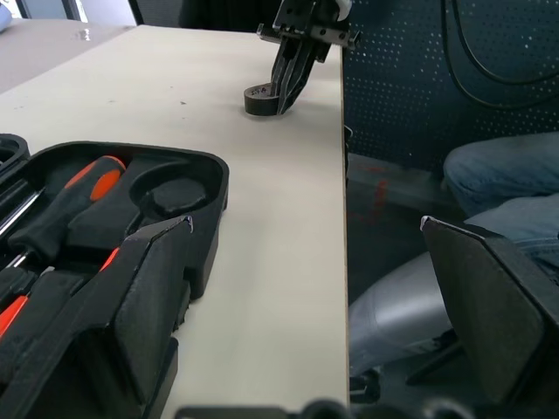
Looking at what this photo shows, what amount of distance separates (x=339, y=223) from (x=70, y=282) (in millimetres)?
151

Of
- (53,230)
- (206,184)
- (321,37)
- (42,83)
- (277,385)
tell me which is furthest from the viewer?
(42,83)

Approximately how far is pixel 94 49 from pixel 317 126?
379 mm

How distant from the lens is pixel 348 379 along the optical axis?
145mm

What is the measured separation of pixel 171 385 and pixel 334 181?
0.173 m

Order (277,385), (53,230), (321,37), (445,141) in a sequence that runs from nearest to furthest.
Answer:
1. (277,385)
2. (53,230)
3. (321,37)
4. (445,141)

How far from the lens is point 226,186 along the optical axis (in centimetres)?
21.0

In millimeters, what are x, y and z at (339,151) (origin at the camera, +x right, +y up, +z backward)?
(49, 51, -289)

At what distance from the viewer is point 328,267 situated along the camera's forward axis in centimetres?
19.3

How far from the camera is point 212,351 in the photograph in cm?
15.2

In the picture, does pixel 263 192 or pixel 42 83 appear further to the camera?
pixel 42 83

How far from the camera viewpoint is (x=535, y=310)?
0.198 ft

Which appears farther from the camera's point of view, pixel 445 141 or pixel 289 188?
pixel 445 141

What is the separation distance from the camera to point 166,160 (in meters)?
0.234

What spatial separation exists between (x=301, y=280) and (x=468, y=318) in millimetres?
111

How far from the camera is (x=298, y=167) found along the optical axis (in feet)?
0.890

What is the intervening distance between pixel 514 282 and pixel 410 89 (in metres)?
0.984

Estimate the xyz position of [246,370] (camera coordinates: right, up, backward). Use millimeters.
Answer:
(-14, -67, -145)

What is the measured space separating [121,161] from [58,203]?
5.5cm

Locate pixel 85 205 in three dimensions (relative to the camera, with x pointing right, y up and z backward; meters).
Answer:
(-0.114, 0.004, -0.200)

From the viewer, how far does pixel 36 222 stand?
7.22 inches

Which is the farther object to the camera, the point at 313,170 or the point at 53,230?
the point at 313,170

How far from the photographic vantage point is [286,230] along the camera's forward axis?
0.706 feet
